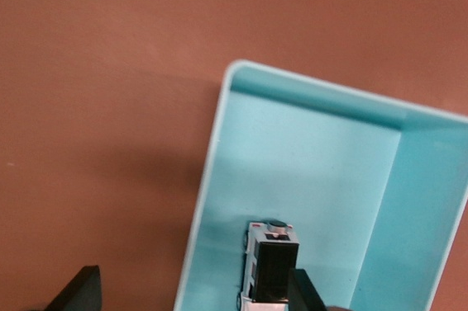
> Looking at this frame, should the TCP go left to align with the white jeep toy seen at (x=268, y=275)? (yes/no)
no
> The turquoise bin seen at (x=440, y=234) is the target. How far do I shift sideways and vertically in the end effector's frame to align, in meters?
right: 0.231 m / down: 0.031 m
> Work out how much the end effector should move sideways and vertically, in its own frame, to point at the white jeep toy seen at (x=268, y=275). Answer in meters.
right: 0.064 m / down: 0.078 m
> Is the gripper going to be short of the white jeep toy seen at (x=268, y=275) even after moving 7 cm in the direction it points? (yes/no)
yes
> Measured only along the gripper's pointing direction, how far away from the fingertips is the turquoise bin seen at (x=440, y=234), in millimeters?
around 145 mm
